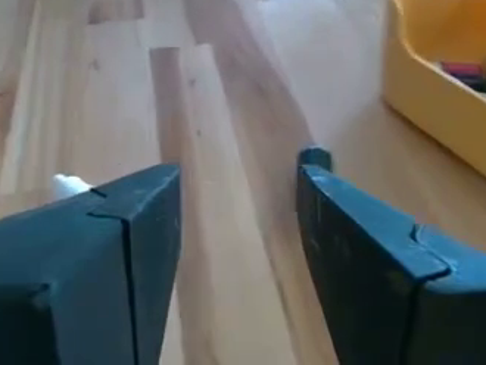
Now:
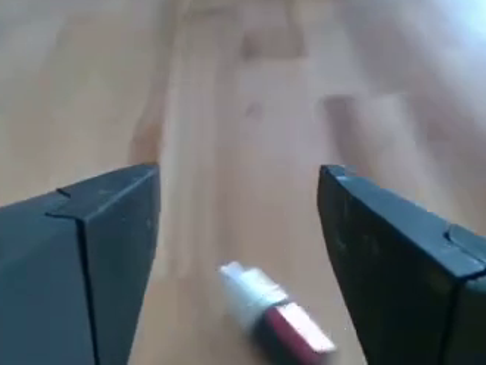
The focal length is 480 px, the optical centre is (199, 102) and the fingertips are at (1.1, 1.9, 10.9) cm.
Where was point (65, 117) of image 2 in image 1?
out of view
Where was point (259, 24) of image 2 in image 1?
out of view
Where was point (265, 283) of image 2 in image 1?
[85, 187]
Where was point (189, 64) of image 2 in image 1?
[43, 32]
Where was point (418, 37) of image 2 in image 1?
out of view
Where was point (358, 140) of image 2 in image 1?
[175, 80]
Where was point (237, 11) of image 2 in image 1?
out of view
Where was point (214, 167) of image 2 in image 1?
[60, 113]
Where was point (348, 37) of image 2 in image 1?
out of view
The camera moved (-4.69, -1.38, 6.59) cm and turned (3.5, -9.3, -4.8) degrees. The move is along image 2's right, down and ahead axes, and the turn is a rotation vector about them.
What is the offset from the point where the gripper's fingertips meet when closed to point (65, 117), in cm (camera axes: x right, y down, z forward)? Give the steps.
Match in image 1: out of view, so can't triangulate
Estimated depth ≈ 28.1 cm
Right of the camera = (x - centre x) · depth / focal length = (65 - 199) · 28.1 / 480 = -7.8 cm
Down from the camera = (y - centre y) · depth / focal length = (117 - 102) · 28.1 / 480 = 0.9 cm
From the fingertips = (right, down, depth) - fingertips = (-7.8, 0.9, 28.1) - (1.1, 1.9, 10.9) = (-8.9, -1.0, 17.2) cm
Between the fingers? no
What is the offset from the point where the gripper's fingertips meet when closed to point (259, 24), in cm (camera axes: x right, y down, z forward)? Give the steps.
Match in image 1: out of view, so can't triangulate
Estimated depth ≈ 34.6 cm
Right of the camera = (x - centre x) · depth / focal length = (259 - 199) · 34.6 / 480 = 4.3 cm
Down from the camera = (y - centre y) · depth / focal length = (24 - 102) · 34.6 / 480 = -5.6 cm
From the fingertips = (right, down, depth) - fingertips = (4.3, -5.6, 34.6) - (1.1, 1.9, 10.9) = (3.2, -7.5, 23.7) cm
Between the fingers? no
